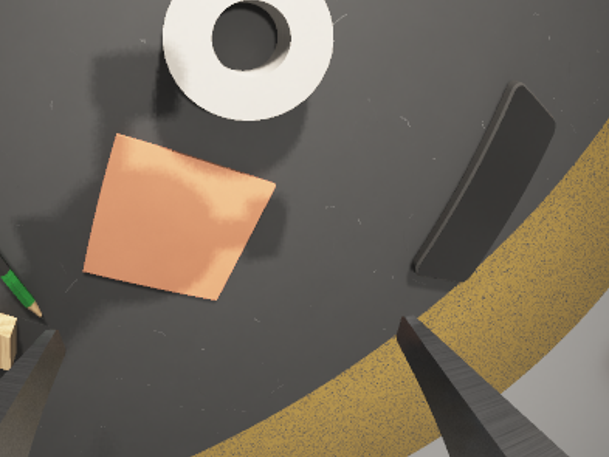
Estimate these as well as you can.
Prompt: How far off is the tile at [172, 219] from whoever took this picture?
Response: ~17.3 centimeters.

Prompt: What distance is there between the tile at [172, 219] and the phone at [488, 188]?
Response: ~21.3 centimeters.

Prompt: Between the phone at [488, 188] and the spot at pixel [115, 47], which is at greater depth?
Response: The phone at [488, 188].

Prompt: distance camera the spot at pixel [219, 120]
Response: ~15.6 centimeters.

Prompt: Judging by depth only, is the spot at pixel [571, 30] nearer to the viewer than the spot at pixel [75, 426]? Reply YES or NO.
Response: YES.

